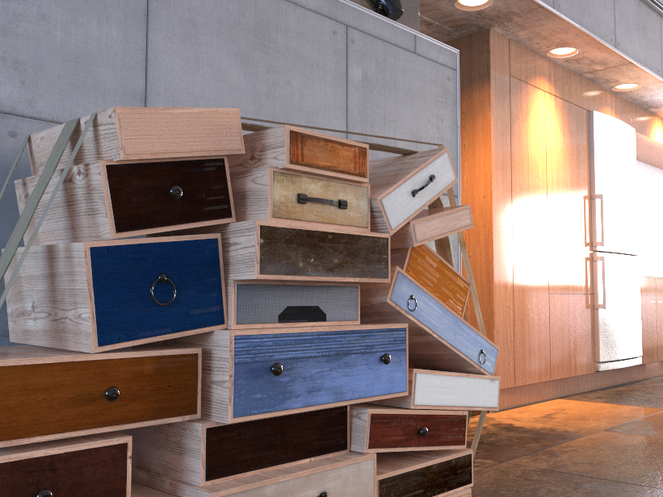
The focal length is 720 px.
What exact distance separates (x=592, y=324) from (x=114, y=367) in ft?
16.8

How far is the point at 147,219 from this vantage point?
5.64 feet

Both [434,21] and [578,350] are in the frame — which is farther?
[578,350]

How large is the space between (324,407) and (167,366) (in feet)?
1.61

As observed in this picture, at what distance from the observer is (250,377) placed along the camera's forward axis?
183 cm

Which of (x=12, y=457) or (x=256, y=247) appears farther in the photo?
(x=256, y=247)

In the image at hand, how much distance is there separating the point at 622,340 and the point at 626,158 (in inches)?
66.6

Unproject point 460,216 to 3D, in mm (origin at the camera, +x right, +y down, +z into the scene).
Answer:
(448, -111, 2457)

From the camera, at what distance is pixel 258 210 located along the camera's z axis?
1.91 metres

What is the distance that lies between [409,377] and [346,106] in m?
1.41

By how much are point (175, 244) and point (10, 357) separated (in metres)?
0.44

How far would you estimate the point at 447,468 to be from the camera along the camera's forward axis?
2.39 m

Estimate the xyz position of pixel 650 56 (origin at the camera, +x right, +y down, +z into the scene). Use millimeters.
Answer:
(2720, -1645, 5950)

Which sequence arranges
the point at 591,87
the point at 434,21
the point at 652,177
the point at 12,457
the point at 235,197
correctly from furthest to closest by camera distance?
the point at 652,177 → the point at 591,87 → the point at 434,21 → the point at 235,197 → the point at 12,457

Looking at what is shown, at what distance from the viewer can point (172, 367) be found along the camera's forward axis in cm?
175

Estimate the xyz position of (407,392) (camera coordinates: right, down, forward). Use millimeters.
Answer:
(243, 460, 2273)

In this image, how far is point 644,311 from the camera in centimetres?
681

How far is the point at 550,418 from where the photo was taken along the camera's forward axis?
4.62 m

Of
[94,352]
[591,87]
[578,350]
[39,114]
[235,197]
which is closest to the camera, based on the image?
[94,352]

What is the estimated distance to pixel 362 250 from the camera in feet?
6.86

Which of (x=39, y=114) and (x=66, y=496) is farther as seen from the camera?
(x=39, y=114)

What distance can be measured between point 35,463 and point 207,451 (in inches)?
16.3

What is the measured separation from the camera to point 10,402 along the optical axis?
1.48m
